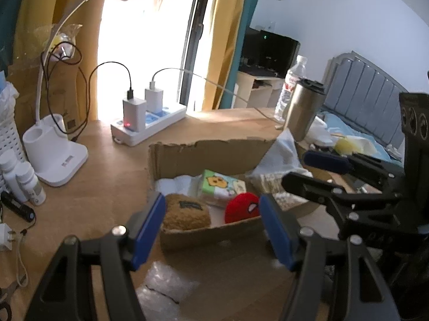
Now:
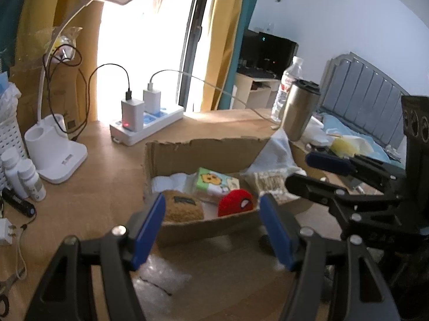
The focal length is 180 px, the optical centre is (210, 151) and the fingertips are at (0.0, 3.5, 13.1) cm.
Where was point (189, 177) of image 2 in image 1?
[194, 179]
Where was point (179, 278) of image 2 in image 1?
[187, 285]
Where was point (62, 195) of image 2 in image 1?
[63, 198]
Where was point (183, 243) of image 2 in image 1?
[189, 249]
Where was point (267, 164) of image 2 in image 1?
[273, 165]
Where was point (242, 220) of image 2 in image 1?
[250, 225]
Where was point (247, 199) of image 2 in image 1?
[254, 203]
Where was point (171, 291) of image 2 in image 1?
[179, 299]
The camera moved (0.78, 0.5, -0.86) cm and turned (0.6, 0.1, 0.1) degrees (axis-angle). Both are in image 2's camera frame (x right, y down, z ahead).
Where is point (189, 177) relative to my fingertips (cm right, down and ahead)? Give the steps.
In image 1: (194, 179)
Lens distortion: small
With the camera's turn undone = (194, 179) rotated by (-0.6, -0.1, -0.1) degrees = (194, 181)
Parallax in x = 194 − 189 = 5 px, too small to triangulate
Estimated depth ≈ 27.9 cm
Right of the camera = (x − centre x) × depth ÷ focal length = (189 − 210) × 27.9 ÷ 180 = -3.3 cm
Down from the camera = (y − centre y) × depth ÷ focal length = (177 − 151) × 27.9 ÷ 180 = 4.0 cm
From the fingertips = (right, down, depth) − fingertips = (-3.3, 4.0, 27.9) − (0.0, 3.5, 13.1) = (-3.3, 0.5, 14.8) cm
Is that point where the fingertips would close? no
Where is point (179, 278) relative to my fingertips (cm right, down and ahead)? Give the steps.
In image 1: (187, 285)
Lens distortion: too large to triangulate
Estimated depth ≈ 14.0 cm
Right of the camera ≈ -3.0 cm
Down from the camera ≈ 12.2 cm
From the fingertips = (right, down, depth) − fingertips = (-3.0, 12.2, 14.0) − (0.0, 3.5, 13.1) = (-3.0, 8.7, 0.9) cm
Is that point where the fingertips would close? no
